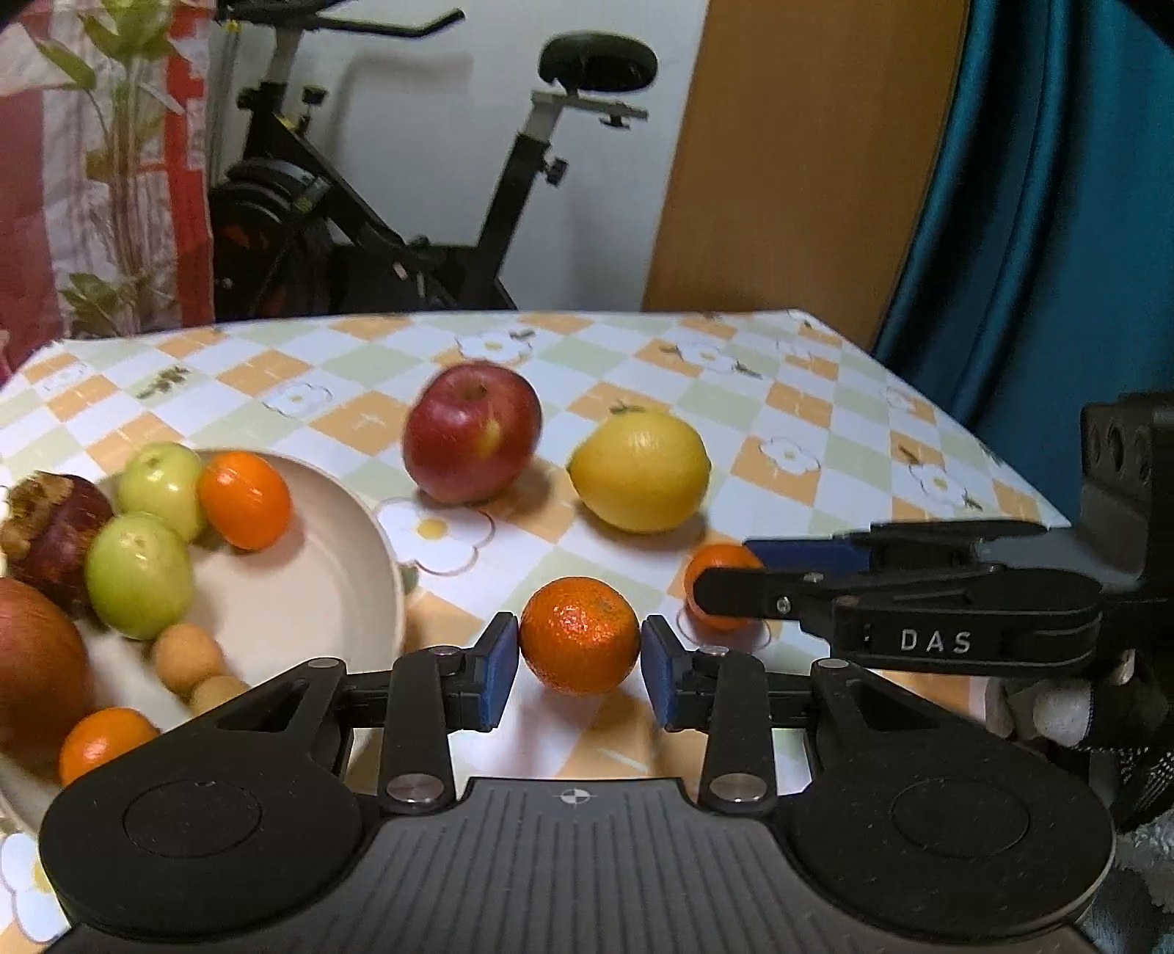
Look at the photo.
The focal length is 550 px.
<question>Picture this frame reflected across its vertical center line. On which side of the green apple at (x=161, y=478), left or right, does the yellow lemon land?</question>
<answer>left</answer>
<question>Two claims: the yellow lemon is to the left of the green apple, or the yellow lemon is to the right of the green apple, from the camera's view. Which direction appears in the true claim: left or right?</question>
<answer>right</answer>
